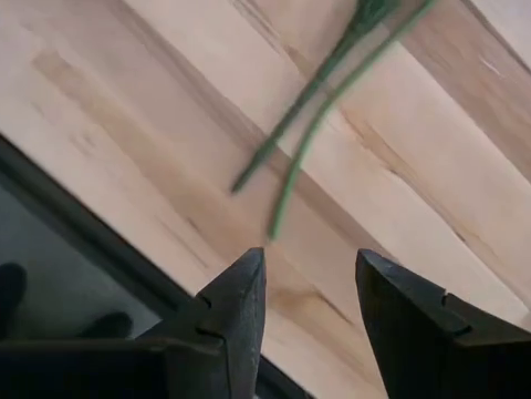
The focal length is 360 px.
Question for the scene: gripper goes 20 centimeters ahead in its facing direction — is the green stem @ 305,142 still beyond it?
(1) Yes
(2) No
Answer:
(2)
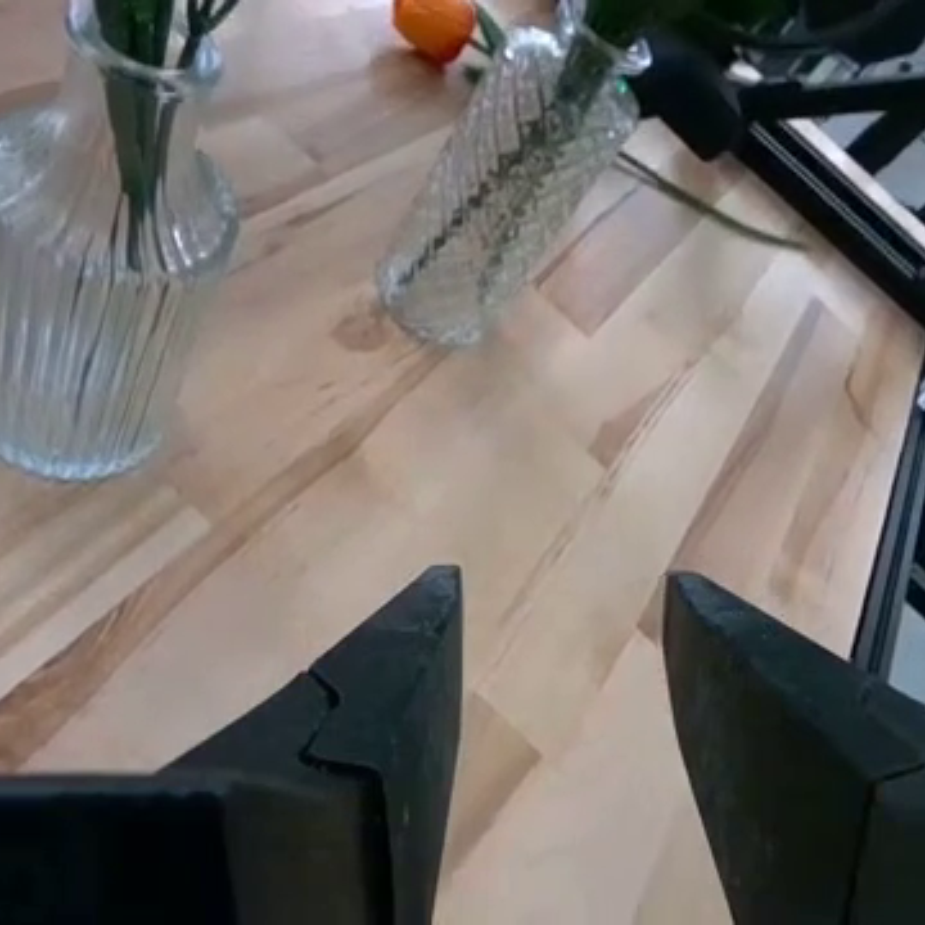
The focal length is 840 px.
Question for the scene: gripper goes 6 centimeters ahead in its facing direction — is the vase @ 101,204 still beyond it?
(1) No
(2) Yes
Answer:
(2)
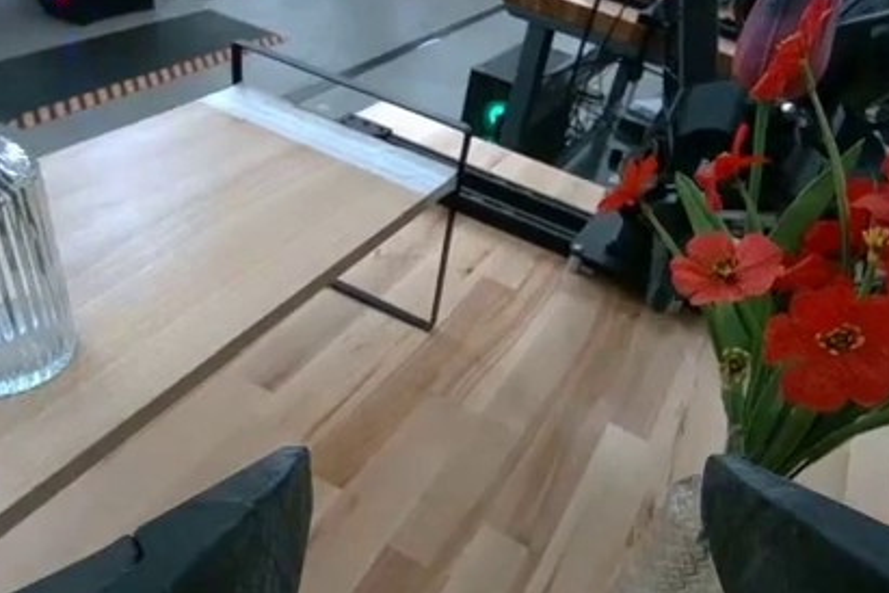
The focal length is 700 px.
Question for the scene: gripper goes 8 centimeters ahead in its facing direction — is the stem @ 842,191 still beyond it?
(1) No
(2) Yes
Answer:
(2)
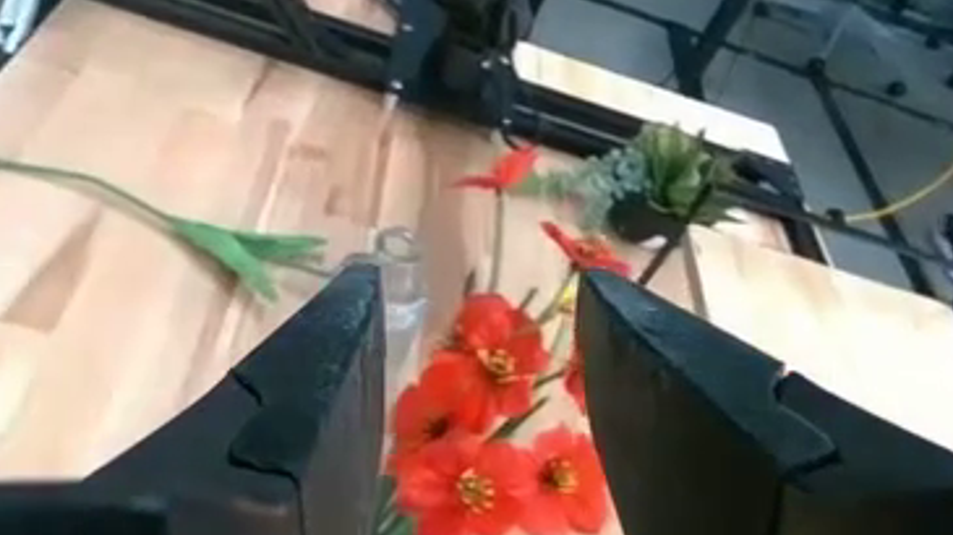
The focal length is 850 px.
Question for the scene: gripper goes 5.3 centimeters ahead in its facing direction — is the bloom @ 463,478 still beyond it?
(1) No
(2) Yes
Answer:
(2)
